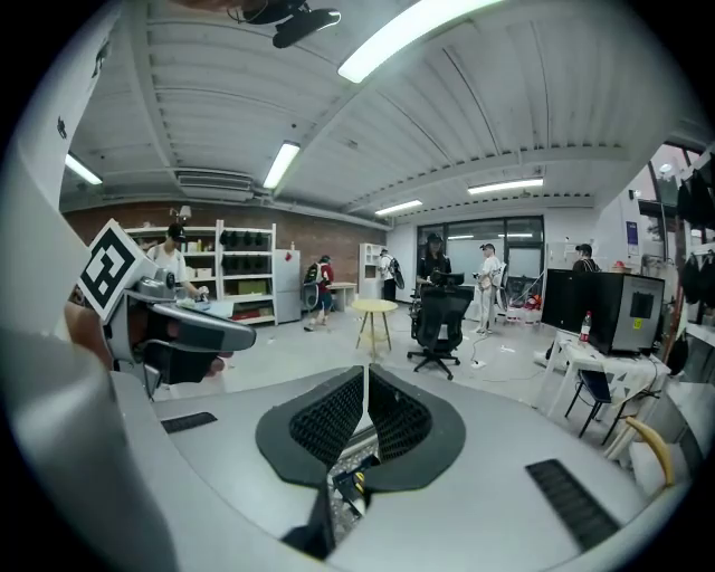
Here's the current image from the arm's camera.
> what is distance of the spot at pixel <487, 206> to the camera
Estimated at 337 centimeters.
> Depth check: is the spot at pixel <461, 368> in front of the spot at pixel <364, 248> from the camera's point of view?
yep
> Determine whether the round yellow table @ <374, 308> is located at a distance greater than 100 centimeters from the camera.
yep
> Camera distance of the spot at pixel <483, 297>?
I'd estimate 267 centimeters.
